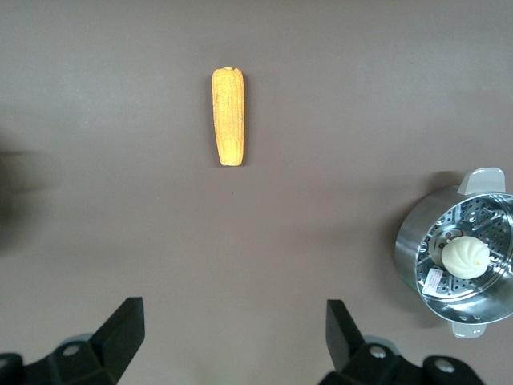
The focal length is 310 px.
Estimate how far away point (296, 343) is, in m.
0.624
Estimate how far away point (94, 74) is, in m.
0.505
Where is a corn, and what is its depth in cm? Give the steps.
Location: (227, 79)
Opposite edges: (226, 67), (231, 165)
Span in pixels = √((231 − 226)² + (165 − 67)²) = 98 px
Actual span ≈ 15.1 cm
Distance from the camera = focal length × actual span ÷ span in pixels = 310 × 15.1 ÷ 98 = 47.8 cm
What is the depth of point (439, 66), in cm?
52.3
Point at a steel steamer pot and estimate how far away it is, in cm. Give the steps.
Location: (474, 208)
Opposite edges: (454, 186), (454, 334)
Span in pixels = 334 − 186 = 148 px
Actual span ≈ 27.2 cm
Distance from the camera = focal length × actual span ÷ span in pixels = 310 × 27.2 ÷ 148 = 57.0 cm
